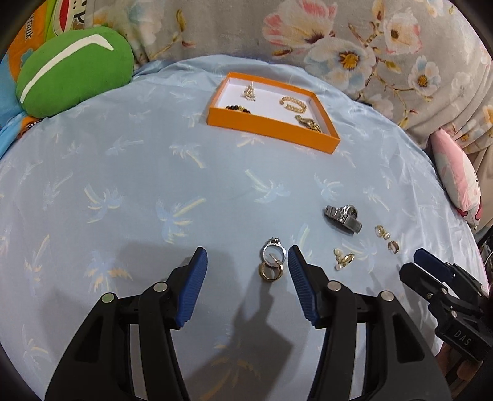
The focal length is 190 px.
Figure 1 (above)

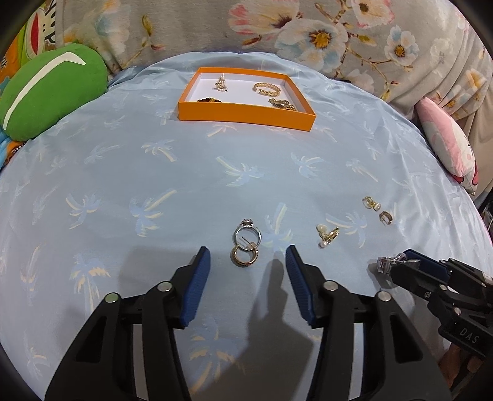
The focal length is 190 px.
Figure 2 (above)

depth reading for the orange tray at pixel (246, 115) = 0.250 metres
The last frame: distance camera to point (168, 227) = 0.136 metres
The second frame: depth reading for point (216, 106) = 0.235 metres
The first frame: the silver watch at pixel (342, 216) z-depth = 0.172 metres
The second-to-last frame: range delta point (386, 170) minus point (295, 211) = 0.123 metres
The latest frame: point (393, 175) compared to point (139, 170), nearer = point (139, 170)
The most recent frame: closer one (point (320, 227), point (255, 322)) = point (255, 322)
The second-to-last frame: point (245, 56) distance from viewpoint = 0.413 metres
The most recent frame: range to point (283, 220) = 0.156 metres
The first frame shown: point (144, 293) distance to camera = 0.067 metres
